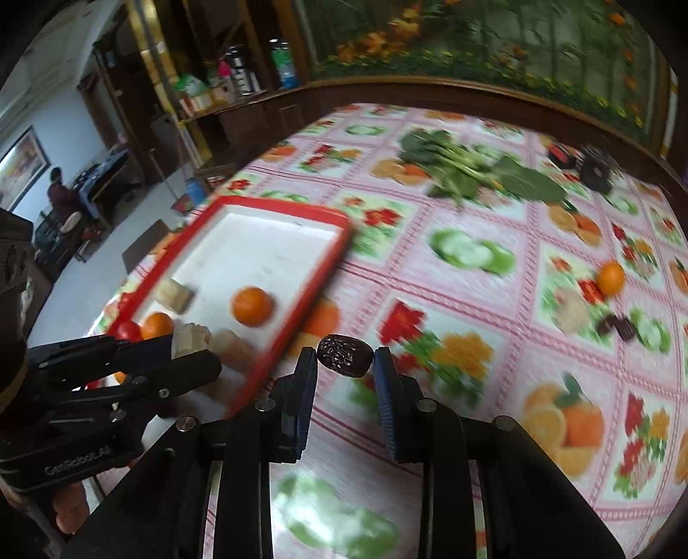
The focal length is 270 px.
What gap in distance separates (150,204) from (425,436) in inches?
130.01

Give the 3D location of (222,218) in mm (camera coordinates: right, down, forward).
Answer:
(-162, -93, 325)

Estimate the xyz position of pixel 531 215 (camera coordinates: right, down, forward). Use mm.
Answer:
(216, -82, 237)

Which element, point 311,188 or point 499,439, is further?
point 311,188

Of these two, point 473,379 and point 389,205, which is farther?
point 389,205

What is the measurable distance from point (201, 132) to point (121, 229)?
66.94 inches

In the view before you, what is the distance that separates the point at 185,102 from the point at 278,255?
75.68 inches

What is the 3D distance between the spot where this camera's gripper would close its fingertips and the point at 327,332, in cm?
7.6

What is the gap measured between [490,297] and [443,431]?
0.527 feet

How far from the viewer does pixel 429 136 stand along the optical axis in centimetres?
34.5

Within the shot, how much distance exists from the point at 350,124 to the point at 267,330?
450 mm

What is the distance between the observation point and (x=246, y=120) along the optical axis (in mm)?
1214

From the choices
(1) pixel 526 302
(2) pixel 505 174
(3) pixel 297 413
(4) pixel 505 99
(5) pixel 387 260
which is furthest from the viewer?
(4) pixel 505 99

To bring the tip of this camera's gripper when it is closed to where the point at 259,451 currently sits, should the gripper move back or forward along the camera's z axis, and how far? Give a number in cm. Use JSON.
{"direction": "back", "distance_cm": 7.1}

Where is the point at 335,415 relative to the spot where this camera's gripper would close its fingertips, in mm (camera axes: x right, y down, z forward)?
(-5, 50, 34)

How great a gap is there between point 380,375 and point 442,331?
105mm

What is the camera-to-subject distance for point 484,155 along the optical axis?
12.84 inches

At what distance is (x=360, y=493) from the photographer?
0.13 m

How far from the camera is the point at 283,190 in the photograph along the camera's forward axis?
0.34 meters

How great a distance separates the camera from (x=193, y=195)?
1.55 m

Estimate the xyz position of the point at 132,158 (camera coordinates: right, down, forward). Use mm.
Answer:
(-2851, -1742, 2432)

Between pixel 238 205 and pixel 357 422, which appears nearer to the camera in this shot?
pixel 357 422

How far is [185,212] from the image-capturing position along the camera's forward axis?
1.89 metres

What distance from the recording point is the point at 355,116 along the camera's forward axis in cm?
48.3

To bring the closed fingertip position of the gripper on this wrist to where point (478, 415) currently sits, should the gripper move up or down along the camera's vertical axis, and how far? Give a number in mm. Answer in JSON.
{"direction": "down", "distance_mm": 49}

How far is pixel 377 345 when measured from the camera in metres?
0.19

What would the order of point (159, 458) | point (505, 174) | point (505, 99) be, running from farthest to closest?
point (505, 99) > point (505, 174) > point (159, 458)
